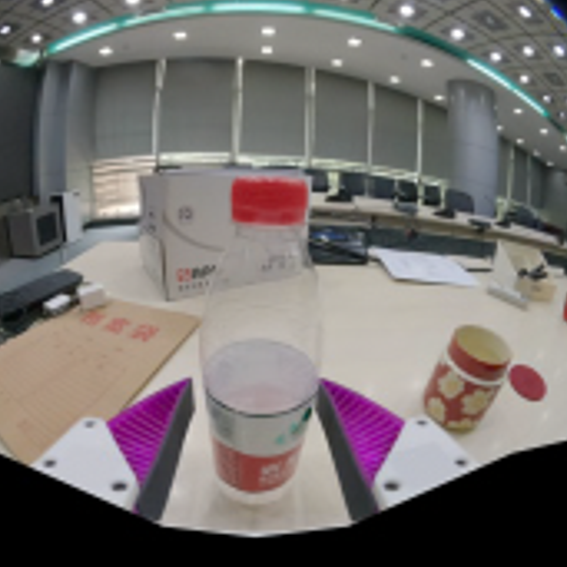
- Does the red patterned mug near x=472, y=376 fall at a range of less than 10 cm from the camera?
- no
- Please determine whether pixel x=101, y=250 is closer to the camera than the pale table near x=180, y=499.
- no
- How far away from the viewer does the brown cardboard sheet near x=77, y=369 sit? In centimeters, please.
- I'd say 27.8 cm.
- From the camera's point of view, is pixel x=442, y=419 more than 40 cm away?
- no
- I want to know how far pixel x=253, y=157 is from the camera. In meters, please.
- Around 4.932 m.
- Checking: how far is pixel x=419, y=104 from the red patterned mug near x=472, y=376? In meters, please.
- Estimated: 7.019 m.
